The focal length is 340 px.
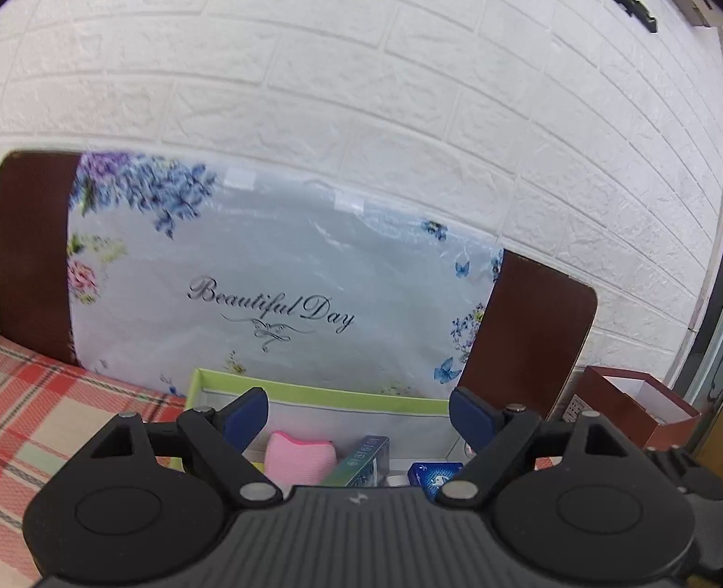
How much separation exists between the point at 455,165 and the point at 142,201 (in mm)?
323

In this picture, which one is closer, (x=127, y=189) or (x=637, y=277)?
(x=127, y=189)

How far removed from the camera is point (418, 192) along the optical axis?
0.349 metres

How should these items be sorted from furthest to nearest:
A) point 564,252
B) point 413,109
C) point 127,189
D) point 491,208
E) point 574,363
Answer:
1. point 574,363
2. point 564,252
3. point 491,208
4. point 413,109
5. point 127,189

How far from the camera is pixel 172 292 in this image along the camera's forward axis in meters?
0.307

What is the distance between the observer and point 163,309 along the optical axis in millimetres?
311

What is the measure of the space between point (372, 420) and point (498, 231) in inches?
10.08

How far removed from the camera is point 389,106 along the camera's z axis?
313 mm

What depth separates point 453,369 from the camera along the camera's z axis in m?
0.400

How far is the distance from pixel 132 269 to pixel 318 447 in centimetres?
25.1

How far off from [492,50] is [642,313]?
1.732ft

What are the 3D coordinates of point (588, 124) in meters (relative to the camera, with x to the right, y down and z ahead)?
(0.310, -0.236, 0.353)

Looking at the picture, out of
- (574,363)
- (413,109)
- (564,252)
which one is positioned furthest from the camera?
(574,363)

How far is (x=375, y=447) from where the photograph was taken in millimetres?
287

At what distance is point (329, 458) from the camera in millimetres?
275

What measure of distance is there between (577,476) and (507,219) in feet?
1.210

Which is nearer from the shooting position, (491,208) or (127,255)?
(127,255)

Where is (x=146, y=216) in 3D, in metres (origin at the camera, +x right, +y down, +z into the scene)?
(-0.206, -0.076, 0.278)

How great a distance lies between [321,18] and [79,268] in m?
0.363

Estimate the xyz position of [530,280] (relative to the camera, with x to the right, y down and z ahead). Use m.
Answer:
(0.207, -0.018, 0.385)

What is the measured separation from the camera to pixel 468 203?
1.186ft

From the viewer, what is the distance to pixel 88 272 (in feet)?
0.910

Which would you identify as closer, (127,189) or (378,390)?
(127,189)
